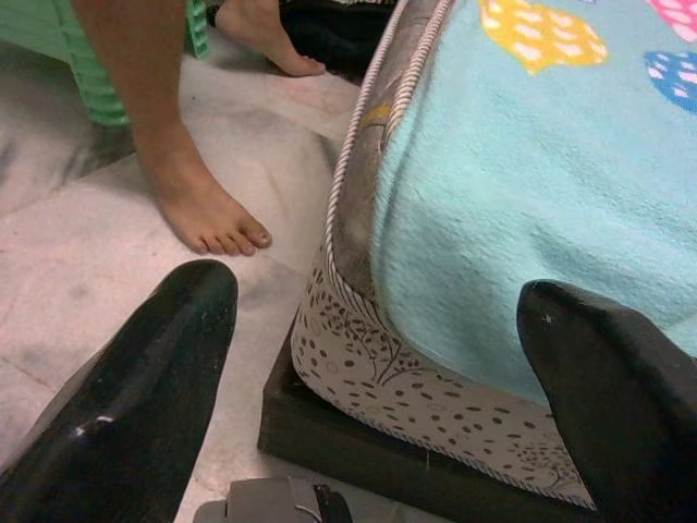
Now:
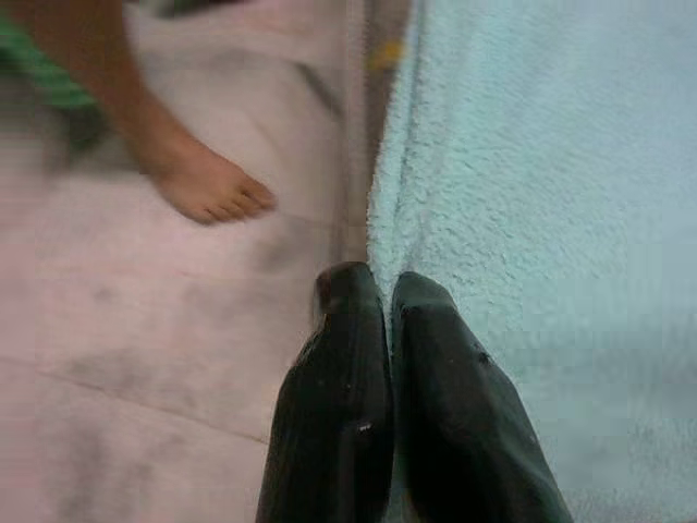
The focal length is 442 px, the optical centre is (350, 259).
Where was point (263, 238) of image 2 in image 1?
[245, 275]
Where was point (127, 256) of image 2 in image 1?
[114, 263]
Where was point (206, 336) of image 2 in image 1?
hidden
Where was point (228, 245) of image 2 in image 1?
hidden
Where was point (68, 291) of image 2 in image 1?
[47, 281]
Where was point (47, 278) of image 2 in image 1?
[32, 265]
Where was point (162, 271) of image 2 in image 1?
[142, 284]
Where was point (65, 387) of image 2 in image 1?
[11, 372]
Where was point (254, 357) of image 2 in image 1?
hidden
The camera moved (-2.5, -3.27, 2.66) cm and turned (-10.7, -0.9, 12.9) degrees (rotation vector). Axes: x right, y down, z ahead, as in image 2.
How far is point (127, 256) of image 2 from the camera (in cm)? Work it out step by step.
Same point in image 1: (114, 263)
Lens distortion: small
Without the rotation = (114, 263) rotated by (10.7, 0.9, -12.9) degrees = (119, 233)
Shift in y = 233 - 256 = -23 px
Pixels from centre = 233 - 259 = -26 px
Depth = (focal length × move down - pixels from centre × move ahead) / shift = (442 × (-3.27) - (-26) × 2.66) / (-23) = (-1445.34 - (-69.16)) / (-23) = -1376.18 / (-23) = 59.8 cm
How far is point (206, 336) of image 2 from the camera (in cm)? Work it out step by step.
Same point in image 1: hidden, so can't triangulate
Estimated depth ≈ 54.9 cm
